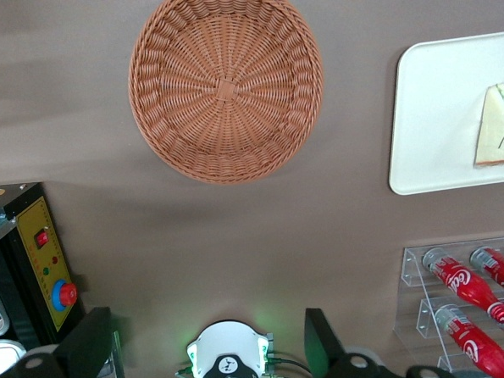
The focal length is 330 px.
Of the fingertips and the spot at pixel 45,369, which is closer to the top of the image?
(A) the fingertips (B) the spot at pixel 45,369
(A)
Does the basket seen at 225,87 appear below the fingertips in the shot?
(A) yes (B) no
(B)
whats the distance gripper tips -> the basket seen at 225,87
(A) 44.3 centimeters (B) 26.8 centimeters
(A)
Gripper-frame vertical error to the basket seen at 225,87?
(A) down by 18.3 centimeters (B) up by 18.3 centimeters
(B)
